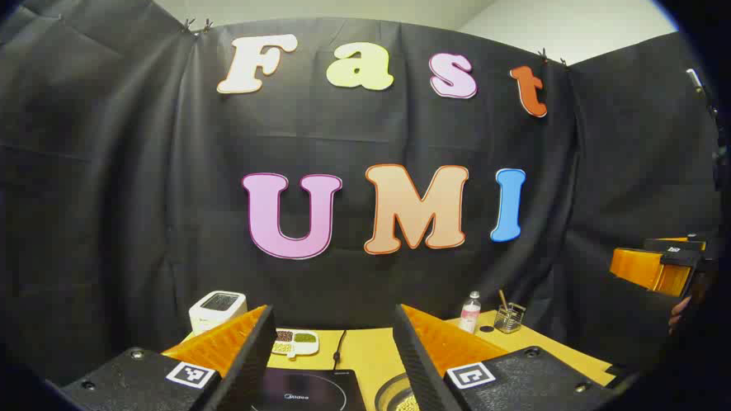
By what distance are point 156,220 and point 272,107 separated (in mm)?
544

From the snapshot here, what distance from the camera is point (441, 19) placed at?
1.29m

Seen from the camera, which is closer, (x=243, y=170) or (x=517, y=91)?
(x=243, y=170)

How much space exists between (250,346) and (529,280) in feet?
3.67

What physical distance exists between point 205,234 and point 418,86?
35.18 inches

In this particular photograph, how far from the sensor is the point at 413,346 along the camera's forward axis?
103 mm

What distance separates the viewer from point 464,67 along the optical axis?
2.715 ft

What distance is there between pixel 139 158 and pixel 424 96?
93.8 centimetres

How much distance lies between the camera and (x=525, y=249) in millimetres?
881

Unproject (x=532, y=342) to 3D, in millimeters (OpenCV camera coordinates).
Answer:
(538, 489, 598)

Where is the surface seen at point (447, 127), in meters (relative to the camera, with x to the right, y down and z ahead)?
(0.280, -0.290, 0.820)

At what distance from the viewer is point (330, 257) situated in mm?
771

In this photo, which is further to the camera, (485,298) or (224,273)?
(485,298)

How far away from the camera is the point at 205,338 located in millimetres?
89

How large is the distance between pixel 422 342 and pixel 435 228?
0.74m

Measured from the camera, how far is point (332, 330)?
30.77 inches

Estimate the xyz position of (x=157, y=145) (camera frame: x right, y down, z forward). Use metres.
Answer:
(-0.645, -0.206, 0.619)

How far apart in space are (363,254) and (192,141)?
68.3 centimetres

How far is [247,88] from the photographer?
2.368ft

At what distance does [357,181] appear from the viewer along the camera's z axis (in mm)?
780
